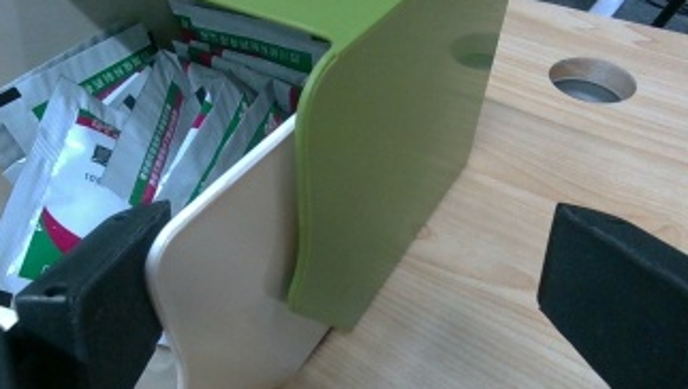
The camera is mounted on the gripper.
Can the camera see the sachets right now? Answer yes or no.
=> yes
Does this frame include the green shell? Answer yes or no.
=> yes
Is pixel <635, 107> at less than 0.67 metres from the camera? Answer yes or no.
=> yes
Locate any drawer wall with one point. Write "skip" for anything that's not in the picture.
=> <231, 261>
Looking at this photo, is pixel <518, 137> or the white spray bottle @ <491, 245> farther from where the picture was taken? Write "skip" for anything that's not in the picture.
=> skip
